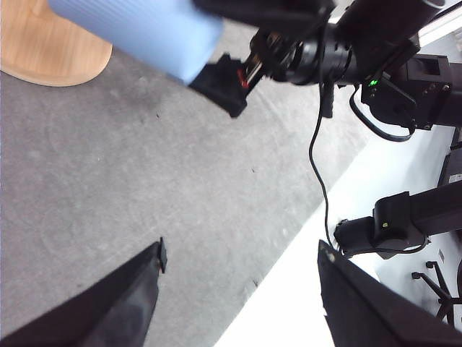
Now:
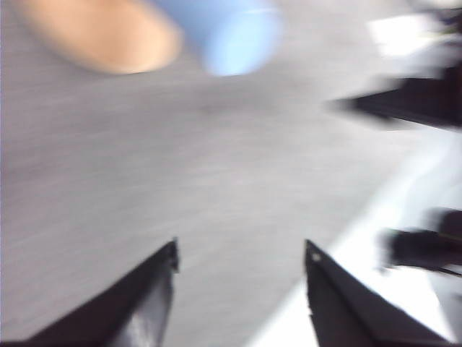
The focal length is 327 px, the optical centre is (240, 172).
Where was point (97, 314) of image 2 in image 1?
on the gripper
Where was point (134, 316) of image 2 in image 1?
on the gripper
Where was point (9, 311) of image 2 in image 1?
out of view
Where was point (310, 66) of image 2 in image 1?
hidden
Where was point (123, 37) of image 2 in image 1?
[36, 52]
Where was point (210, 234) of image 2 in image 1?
hidden
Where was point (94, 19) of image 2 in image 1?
[2, 35]
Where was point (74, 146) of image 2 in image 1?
out of view
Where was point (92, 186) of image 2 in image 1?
[13, 214]
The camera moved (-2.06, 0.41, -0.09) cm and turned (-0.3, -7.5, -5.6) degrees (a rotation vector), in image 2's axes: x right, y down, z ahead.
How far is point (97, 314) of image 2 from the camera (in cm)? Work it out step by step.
Match in image 1: it moves with the camera, so can't triangulate
Depth by eye ≈ 7.8 cm
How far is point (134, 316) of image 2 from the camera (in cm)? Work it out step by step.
Match in image 1: it moves with the camera, so can't triangulate
Depth by eye ≈ 8.2 cm
